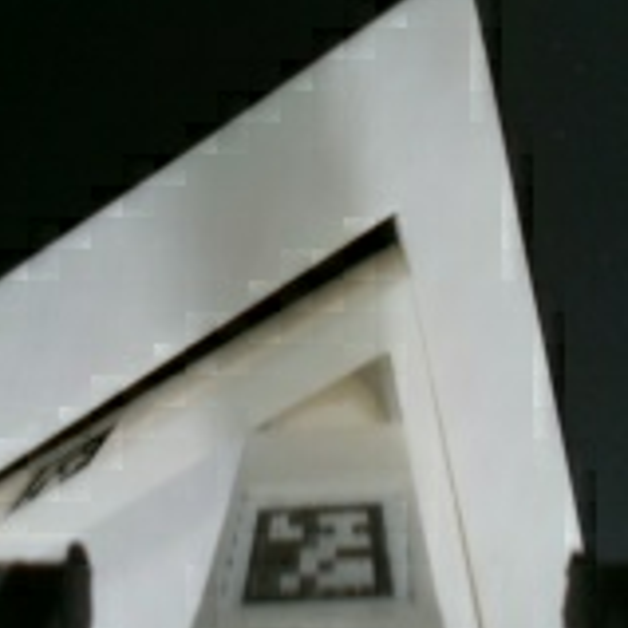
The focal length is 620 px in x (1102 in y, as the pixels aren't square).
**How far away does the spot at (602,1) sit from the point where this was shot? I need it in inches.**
5.4 in

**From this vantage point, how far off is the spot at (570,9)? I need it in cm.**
13.8 cm

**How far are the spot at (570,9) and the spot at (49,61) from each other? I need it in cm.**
11.9 cm

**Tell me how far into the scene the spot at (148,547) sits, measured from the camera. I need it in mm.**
153 mm

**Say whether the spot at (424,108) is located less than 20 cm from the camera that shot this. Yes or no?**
yes

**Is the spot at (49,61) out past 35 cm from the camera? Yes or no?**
no

